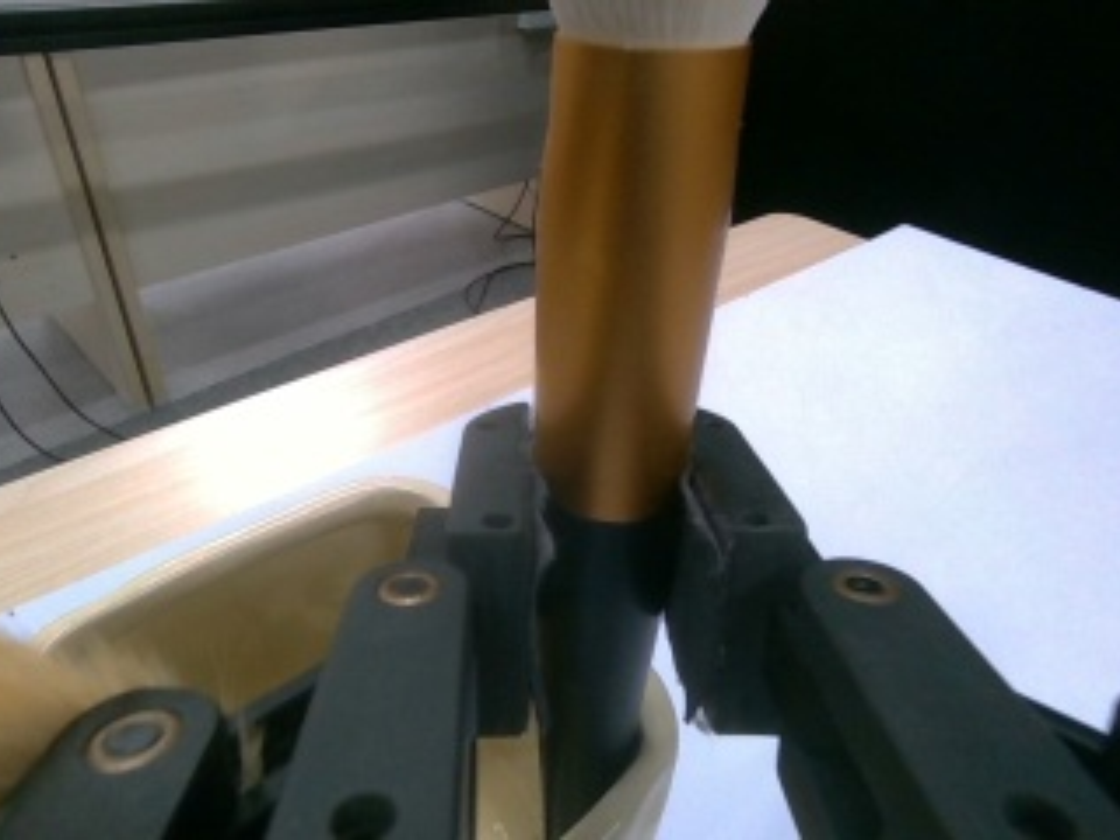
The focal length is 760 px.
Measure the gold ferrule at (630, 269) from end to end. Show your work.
True span ~ 4.8 cm
Edge pixels: (607, 520), (651, 50)
Apparent span = sqrt((651 - 607)**2 + (520 - 50)**2) = 472 px
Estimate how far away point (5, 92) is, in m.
1.031
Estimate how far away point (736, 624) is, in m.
0.077
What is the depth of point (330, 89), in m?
1.358
